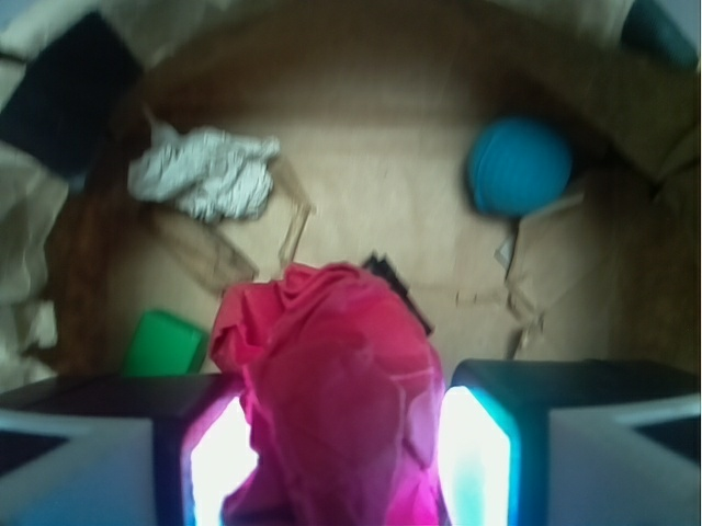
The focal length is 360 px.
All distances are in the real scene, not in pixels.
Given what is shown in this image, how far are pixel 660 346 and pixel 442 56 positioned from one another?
0.17 metres

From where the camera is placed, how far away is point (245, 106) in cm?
15.8

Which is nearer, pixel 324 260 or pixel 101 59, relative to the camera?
pixel 101 59

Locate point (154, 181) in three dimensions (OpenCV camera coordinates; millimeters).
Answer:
(-62, -30, 122)

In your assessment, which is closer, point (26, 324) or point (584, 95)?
point (26, 324)

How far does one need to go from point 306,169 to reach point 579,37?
0.11m

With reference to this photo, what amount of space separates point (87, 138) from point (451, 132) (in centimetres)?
14.4

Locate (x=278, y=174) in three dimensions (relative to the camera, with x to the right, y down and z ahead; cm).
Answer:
(-2.6, -4.3, 16.6)

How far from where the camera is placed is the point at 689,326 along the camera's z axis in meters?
0.15

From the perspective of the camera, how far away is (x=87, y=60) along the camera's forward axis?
7.9 centimetres

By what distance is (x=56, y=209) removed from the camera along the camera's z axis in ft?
0.30

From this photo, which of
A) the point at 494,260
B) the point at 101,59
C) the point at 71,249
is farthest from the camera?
the point at 494,260

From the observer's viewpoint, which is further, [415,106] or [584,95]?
[415,106]

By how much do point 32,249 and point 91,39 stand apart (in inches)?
2.20

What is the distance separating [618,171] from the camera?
161mm

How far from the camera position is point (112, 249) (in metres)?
0.16

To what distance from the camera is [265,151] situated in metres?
0.15

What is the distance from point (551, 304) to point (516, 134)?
0.273 ft

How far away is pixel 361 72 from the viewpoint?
15.1 centimetres

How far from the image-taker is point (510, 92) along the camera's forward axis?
0.15 metres

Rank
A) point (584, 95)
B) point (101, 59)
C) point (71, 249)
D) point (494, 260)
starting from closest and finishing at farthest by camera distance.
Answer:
1. point (101, 59)
2. point (584, 95)
3. point (71, 249)
4. point (494, 260)

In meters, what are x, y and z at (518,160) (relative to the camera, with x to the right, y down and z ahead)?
(0.073, -0.042, 0.139)

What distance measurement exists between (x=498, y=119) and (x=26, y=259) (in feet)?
0.60
